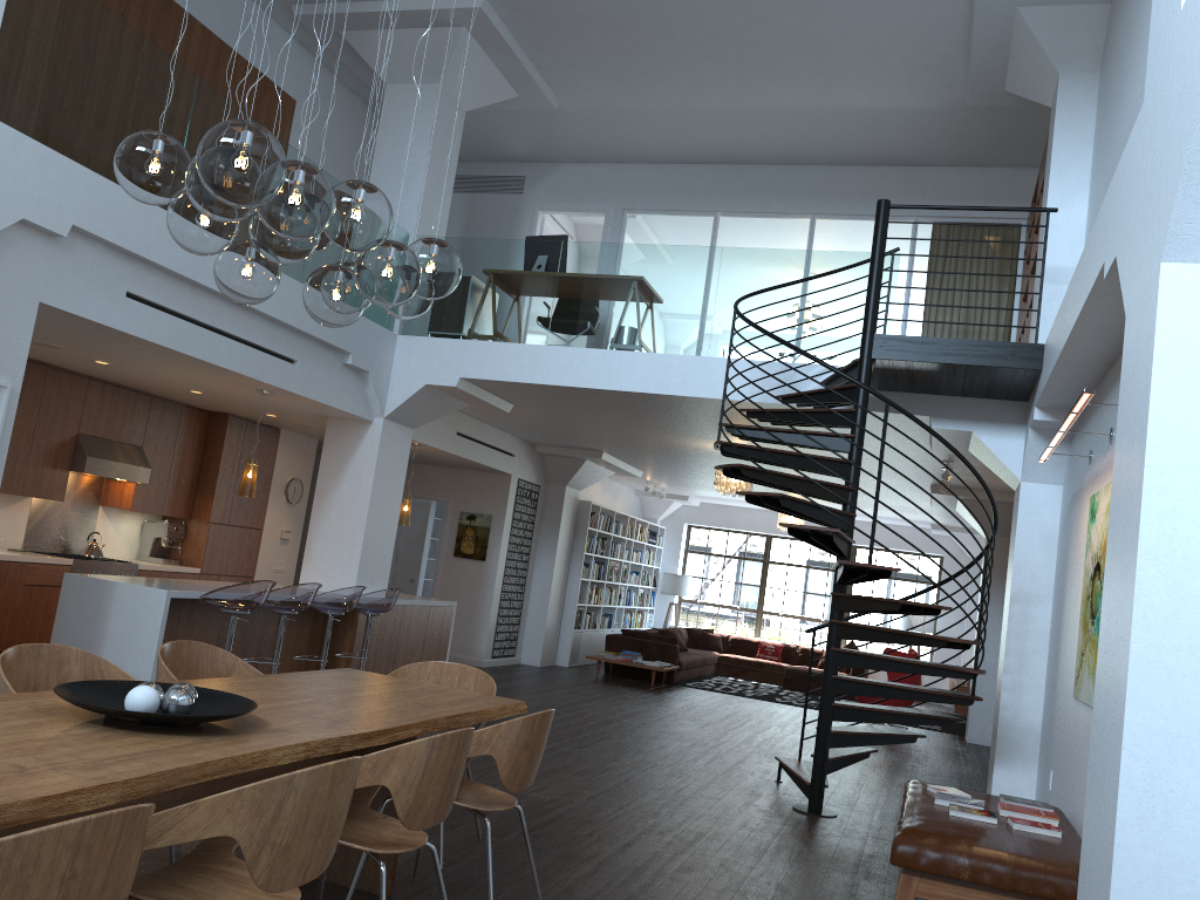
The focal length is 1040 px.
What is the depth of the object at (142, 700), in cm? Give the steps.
Endpoints: (124, 698), (160, 698)
True size: about 11.0 cm
Apparent size = 160 - 124 = 36 px
Depth = focal length * true size / apparent size = 1040 * 11.0 / 36 = 317.8 cm
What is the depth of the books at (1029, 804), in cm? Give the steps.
Endpoints: (998, 796), (1054, 809)
True size: about 31.2 cm
Apparent size = sqrt((1054 - 998)^2 + (809 - 796)^2) = 57 px
Depth = focal length * true size / apparent size = 1040 * 31.2 / 57 = 569.3 cm
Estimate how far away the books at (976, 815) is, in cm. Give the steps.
Endpoints: (948, 809), (997, 818)
True size: about 24.9 cm
Apparent size = sqrt((997 - 948)^2 + (818 - 809)^2) = 50 px
Depth = focal length * true size / apparent size = 1040 * 24.9 / 50 = 517.9 cm
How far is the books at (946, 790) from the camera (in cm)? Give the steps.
Endpoints: (926, 789), (970, 795)
True size: about 24.7 cm
Apparent size = sqrt((970 - 926)^2 + (795 - 789)^2) = 44 px
Depth = focal length * true size / apparent size = 1040 * 24.7 / 44 = 583.8 cm
